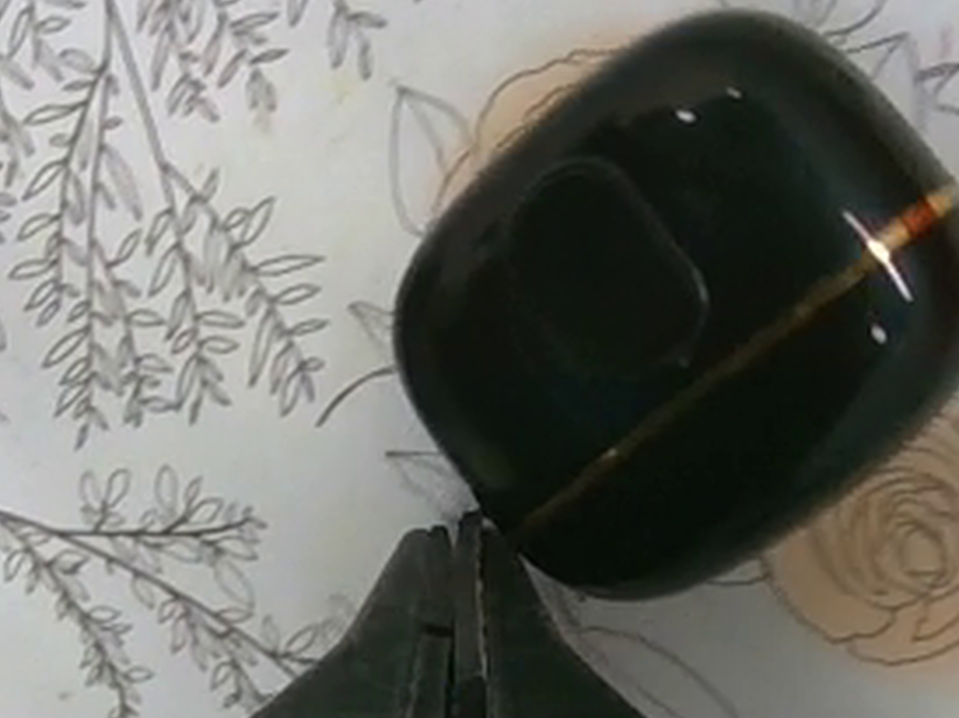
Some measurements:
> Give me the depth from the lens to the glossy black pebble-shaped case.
Around 11.8 cm
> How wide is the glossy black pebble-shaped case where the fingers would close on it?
Around 5.1 cm
